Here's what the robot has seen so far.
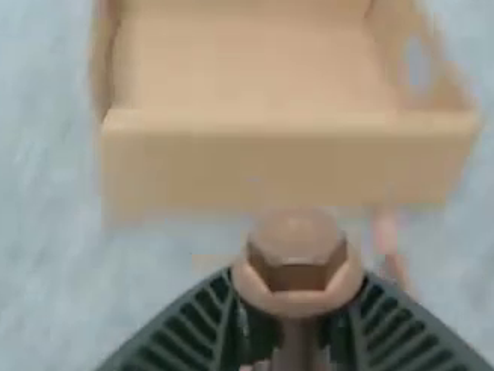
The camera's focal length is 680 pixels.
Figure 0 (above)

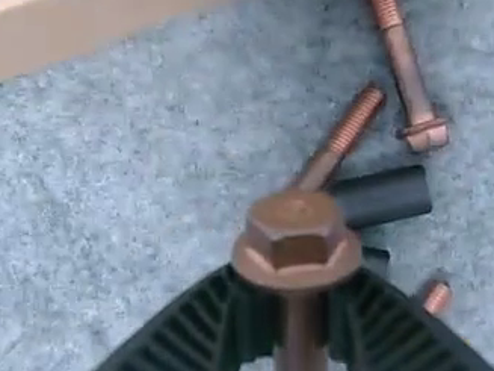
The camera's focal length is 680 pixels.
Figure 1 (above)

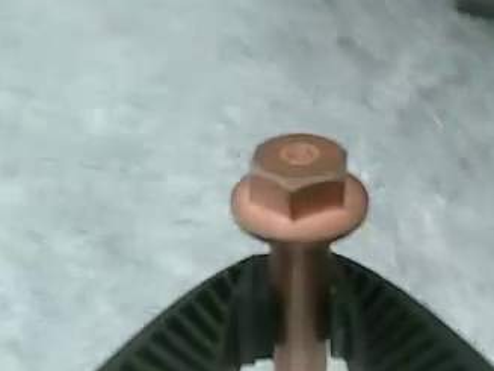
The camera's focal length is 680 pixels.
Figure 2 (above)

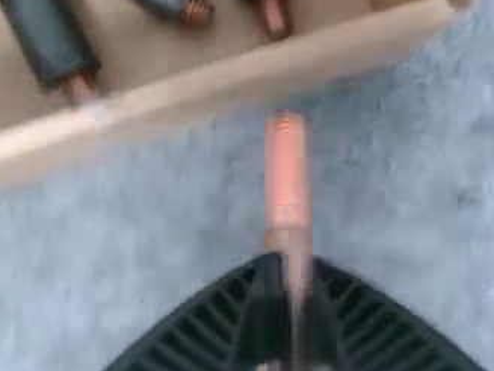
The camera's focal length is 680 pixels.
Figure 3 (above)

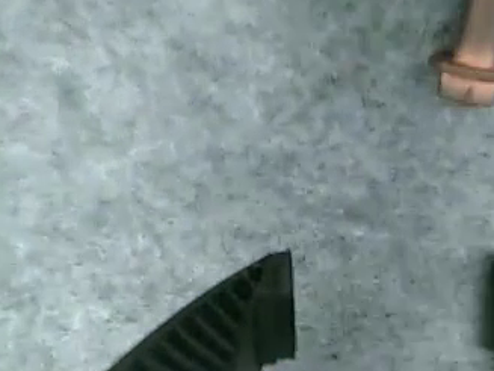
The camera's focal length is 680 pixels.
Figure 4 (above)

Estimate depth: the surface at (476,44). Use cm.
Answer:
~15.4cm
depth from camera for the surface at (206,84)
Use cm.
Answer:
~17.5cm
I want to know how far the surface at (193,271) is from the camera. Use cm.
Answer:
~19.8cm
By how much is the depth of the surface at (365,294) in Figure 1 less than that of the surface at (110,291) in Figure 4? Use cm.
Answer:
9.0cm
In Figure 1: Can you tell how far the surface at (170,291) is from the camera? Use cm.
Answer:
~25.6cm
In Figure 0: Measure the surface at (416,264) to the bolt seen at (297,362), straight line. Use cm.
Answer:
~25.6cm
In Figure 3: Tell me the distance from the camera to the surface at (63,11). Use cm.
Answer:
~20.2cm
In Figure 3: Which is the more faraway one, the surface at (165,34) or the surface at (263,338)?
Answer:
the surface at (165,34)
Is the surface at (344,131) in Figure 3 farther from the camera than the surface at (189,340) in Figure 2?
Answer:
yes
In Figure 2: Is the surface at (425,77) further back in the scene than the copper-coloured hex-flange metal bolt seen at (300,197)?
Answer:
yes
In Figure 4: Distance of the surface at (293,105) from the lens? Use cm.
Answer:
~17.5cm
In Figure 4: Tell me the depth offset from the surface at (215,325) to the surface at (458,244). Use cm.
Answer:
~7.4cm
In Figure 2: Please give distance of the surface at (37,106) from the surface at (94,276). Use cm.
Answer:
~7.5cm
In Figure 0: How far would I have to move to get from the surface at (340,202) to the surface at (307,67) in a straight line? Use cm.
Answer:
~13.4cm
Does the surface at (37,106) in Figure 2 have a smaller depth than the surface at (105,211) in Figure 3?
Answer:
no
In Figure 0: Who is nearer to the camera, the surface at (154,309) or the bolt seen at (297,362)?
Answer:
the bolt seen at (297,362)
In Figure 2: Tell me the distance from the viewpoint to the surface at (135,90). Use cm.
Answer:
~28.2cm
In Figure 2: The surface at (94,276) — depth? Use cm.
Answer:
~30.4cm
